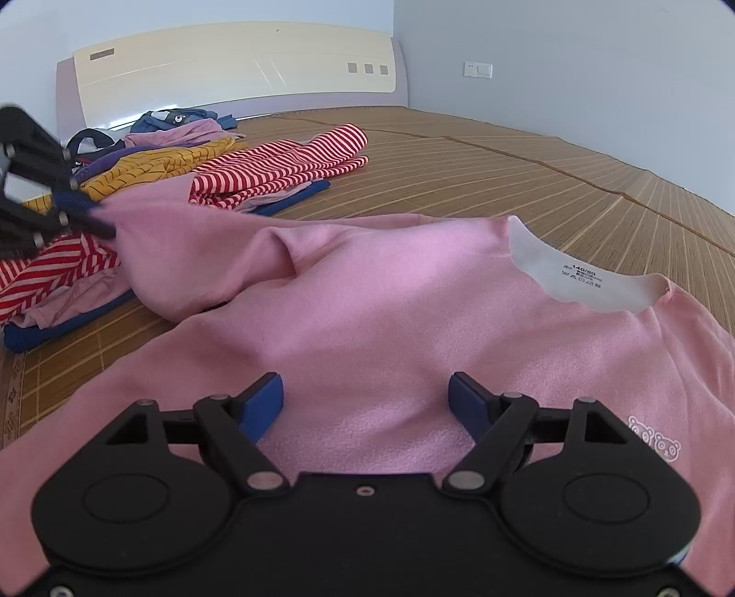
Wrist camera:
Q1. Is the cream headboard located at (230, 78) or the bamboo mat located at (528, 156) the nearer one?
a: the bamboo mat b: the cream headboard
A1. a

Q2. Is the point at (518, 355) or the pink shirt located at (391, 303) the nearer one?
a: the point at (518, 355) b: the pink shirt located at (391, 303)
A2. a

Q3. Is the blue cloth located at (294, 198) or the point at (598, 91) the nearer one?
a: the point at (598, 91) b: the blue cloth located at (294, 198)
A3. b

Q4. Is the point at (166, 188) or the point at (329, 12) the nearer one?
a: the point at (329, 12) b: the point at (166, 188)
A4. b

